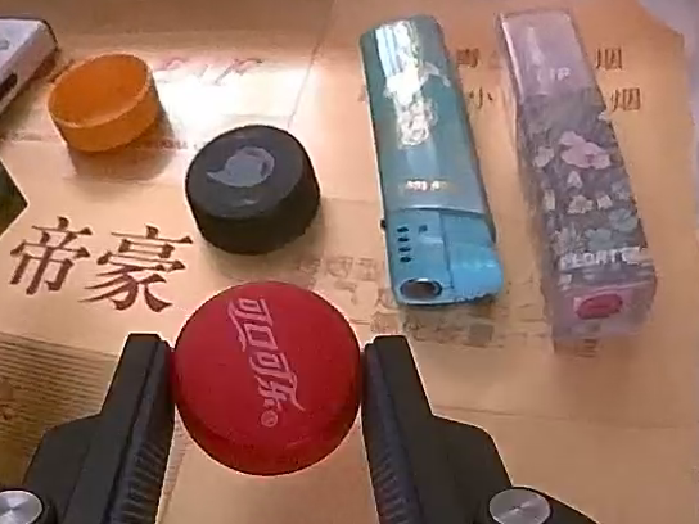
With the black round cap at [256, 197] as the reference, is the round red plastic bottle cap at [262, 360] down or up on screen?
down
Does the black round cap at [256, 197] come in narrower than 1 centimetre?
no
Can you tell whether the round red plastic bottle cap at [262, 360] is farther from the camera or closer to it than the black round cap at [256, 197]?
closer
